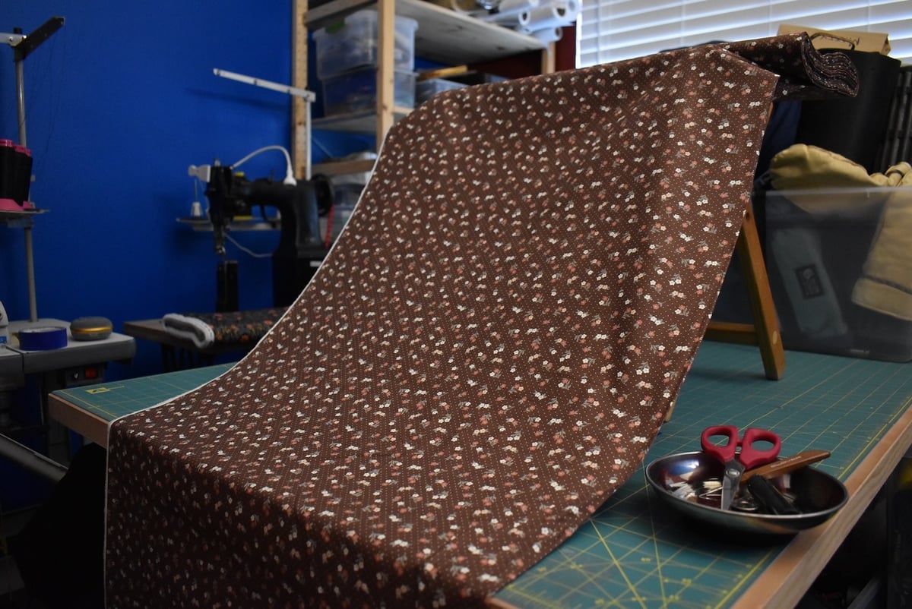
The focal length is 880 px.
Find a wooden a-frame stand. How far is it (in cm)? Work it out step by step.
Position in the image: (758, 308)
Edges: (748, 206), (767, 377)
Apparent span = sqrt((767 - 748)^2 + (377 - 206)^2) = 172 px
Actual span: about 23.3 cm
Distance = focal length * actual span / apparent span = 880 * 23.3 / 172 = 119.2 cm
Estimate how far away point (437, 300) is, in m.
1.094
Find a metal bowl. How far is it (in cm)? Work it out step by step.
Position in the image: (707, 503)
Edges: (646, 478), (840, 507)
Apparent span = sqrt((840 - 646)^2 + (507 - 478)^2) = 196 px
Actual span: about 17.4 cm
Distance = focal length * actual span / apparent span = 880 * 17.4 / 196 = 78.1 cm
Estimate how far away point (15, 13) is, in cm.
158.8
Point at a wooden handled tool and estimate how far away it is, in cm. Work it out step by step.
Position in the image: (786, 464)
Edges: (740, 478), (829, 451)
Apparent span = sqrt((829 - 740)^2 + (478 - 451)^2) = 93 px
Actual span: about 8.3 cm
Distance = focal length * actual span / apparent span = 880 * 8.3 / 93 = 78.5 cm
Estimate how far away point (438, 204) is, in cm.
121.5
